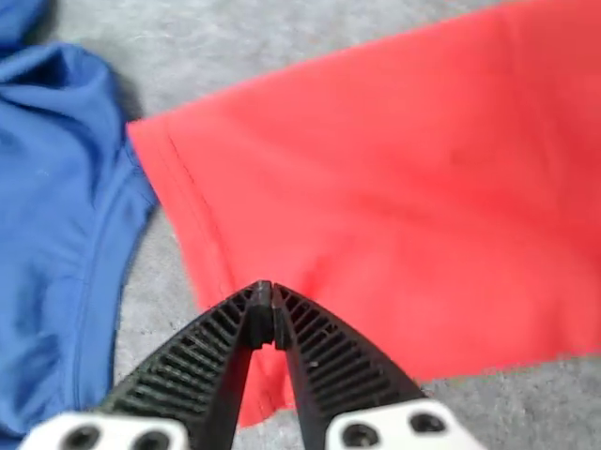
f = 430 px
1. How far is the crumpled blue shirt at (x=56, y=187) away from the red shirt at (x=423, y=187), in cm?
17.5
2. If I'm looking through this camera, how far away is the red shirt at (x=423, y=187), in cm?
18.7
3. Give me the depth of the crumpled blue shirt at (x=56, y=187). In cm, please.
21.3
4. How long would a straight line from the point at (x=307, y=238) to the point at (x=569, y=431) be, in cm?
14.5
